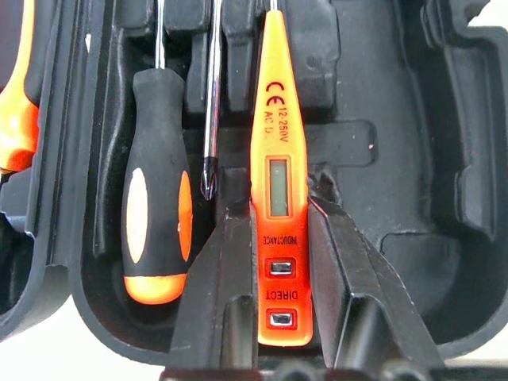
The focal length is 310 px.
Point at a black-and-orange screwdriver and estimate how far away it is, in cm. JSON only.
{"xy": [155, 231], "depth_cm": 9.9}
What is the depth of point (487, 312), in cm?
9.3
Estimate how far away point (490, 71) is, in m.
0.101
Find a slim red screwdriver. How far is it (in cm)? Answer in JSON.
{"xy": [278, 151], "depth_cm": 9.0}
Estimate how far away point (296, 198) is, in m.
0.088
